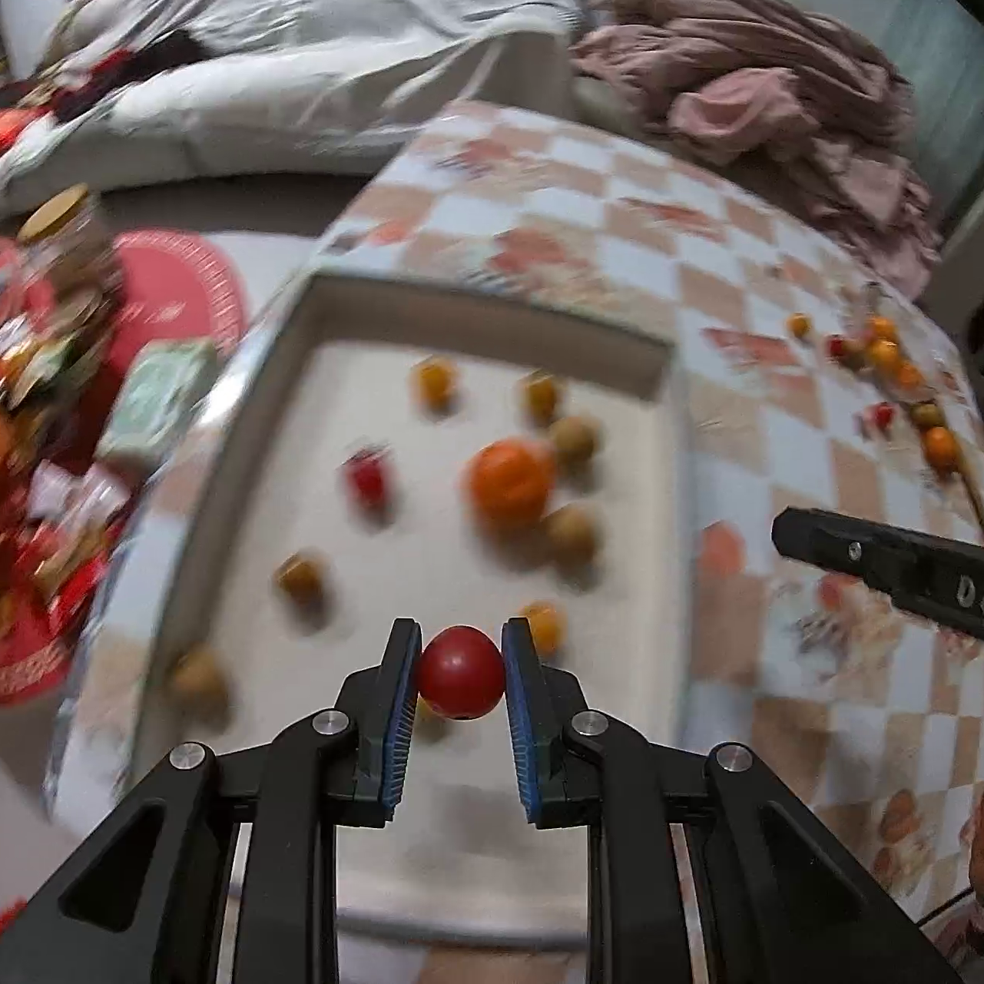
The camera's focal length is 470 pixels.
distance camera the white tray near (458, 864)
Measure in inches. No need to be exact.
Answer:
About 6 in.
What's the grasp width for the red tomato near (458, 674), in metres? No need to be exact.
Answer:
roughly 0.02 m
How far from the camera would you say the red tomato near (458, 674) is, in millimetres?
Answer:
Close to 107 mm.
